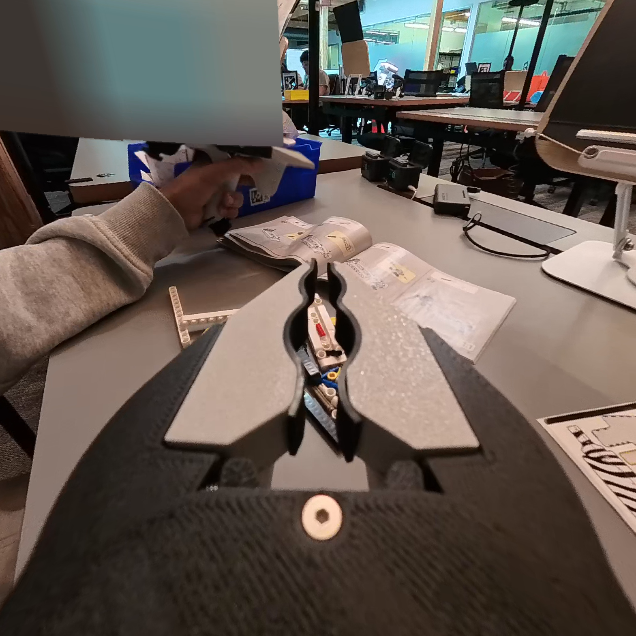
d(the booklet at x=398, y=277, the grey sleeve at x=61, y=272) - 33.0 cm
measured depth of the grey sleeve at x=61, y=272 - 29.4 cm
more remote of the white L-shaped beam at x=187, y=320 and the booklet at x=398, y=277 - the booklet
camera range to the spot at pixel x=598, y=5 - 433.6 cm
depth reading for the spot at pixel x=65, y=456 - 21.7 cm
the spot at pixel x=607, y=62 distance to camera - 29.6 cm
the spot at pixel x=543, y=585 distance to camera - 4.6 cm
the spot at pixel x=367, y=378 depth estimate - 7.9 cm
